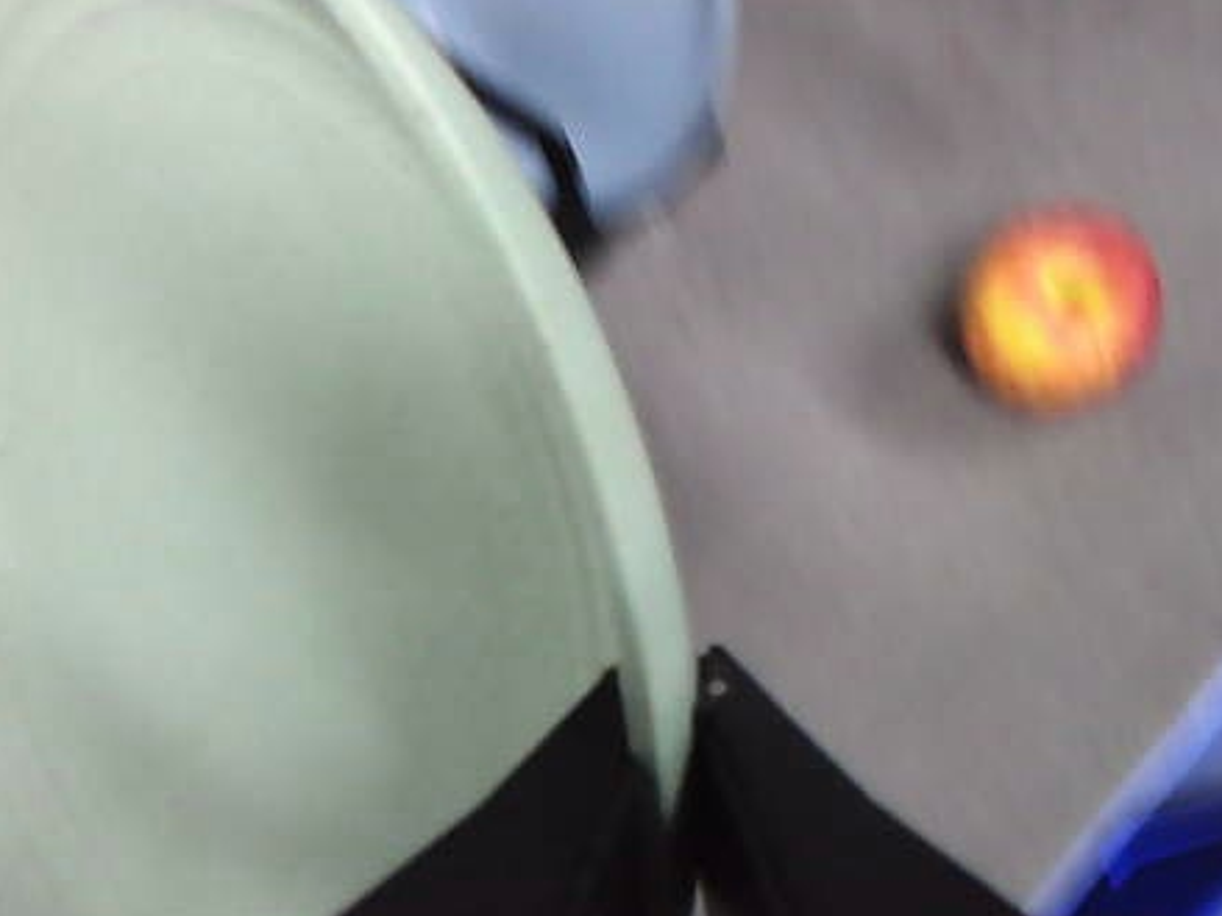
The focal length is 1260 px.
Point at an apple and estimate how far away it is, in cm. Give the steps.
Position in the image: (1059, 310)
Opposite edges: (961, 309), (1159, 309)
Size in the image = 1159 - 961 = 198 px
True size: about 7.1 cm
Distance from the camera = focal length * true size / size in the image = 1260 * 7.1 / 198 = 45.2 cm
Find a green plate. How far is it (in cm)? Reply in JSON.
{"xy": [218, 469], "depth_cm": 18.5}
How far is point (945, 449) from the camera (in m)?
0.516
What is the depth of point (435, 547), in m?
0.161
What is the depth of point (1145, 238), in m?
0.544
